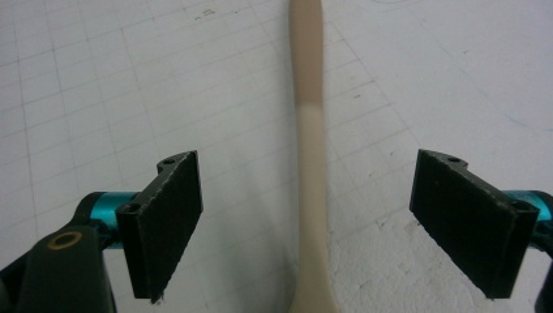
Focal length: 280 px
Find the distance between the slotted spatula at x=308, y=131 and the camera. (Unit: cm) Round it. Around 17 centimetres
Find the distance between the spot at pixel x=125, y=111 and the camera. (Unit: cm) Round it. Around 18 centimetres
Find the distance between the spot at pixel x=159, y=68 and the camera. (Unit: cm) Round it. Around 19 centimetres
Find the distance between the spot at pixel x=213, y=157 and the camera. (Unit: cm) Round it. Around 17 centimetres
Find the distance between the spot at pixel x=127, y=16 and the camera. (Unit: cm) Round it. Around 21 centimetres
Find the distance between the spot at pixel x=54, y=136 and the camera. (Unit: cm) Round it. Around 17 centimetres
